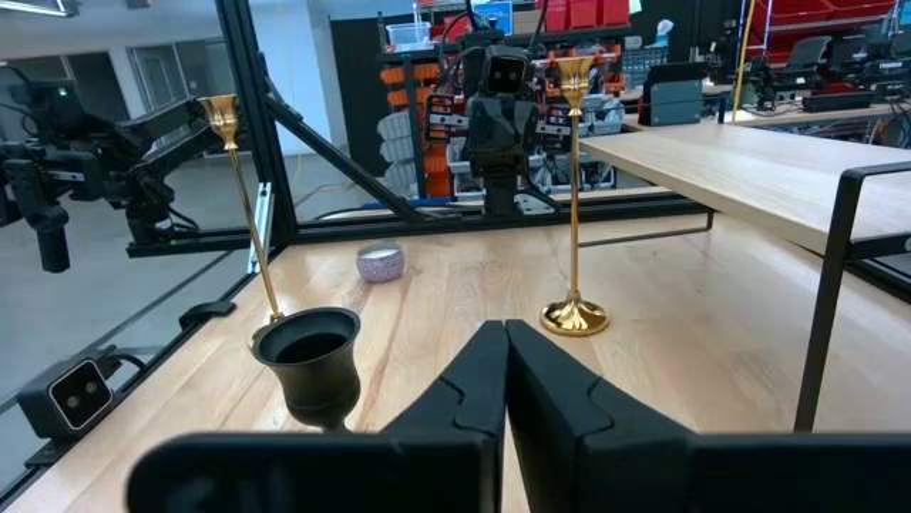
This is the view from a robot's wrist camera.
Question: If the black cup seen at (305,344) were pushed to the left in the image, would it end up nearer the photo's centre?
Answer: no

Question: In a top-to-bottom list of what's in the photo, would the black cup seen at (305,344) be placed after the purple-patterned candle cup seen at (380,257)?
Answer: yes

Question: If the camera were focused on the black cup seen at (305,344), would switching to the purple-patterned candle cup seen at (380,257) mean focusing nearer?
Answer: no

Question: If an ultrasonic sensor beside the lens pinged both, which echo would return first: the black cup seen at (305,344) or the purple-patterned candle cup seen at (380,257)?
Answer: the black cup

